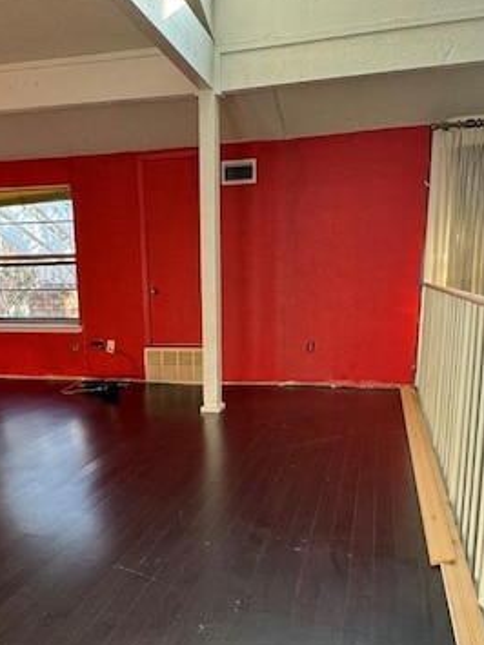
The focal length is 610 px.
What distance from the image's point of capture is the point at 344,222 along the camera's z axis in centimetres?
562

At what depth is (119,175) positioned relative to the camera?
5.99 m

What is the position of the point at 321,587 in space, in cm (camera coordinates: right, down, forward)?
(27, 94, 205)

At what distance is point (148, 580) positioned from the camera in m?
2.07

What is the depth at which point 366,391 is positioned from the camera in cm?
547

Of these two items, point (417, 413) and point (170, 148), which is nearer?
point (417, 413)

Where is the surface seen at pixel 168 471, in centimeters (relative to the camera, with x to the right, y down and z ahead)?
(-42, 85, 330)

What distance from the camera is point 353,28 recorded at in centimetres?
437

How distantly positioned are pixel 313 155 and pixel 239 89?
47.2 inches

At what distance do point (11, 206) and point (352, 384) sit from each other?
386cm

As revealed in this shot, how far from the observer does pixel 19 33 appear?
15.0ft

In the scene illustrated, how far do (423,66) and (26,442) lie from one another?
3541mm

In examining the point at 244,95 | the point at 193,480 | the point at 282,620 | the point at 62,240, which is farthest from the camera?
the point at 62,240

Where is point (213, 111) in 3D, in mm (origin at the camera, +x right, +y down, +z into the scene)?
(-228, -1433, 4629)

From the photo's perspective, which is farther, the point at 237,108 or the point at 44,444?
the point at 237,108

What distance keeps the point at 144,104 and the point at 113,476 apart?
11.2 ft

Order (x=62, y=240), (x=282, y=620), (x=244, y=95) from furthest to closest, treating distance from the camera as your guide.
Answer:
(x=62, y=240), (x=244, y=95), (x=282, y=620)

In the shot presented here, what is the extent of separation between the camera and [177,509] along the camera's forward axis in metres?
2.74

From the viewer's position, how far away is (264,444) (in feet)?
12.6

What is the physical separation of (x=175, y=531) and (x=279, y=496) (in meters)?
0.63

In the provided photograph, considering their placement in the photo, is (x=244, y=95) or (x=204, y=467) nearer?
(x=204, y=467)

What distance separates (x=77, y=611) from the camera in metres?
1.85

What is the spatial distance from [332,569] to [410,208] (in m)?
3.93
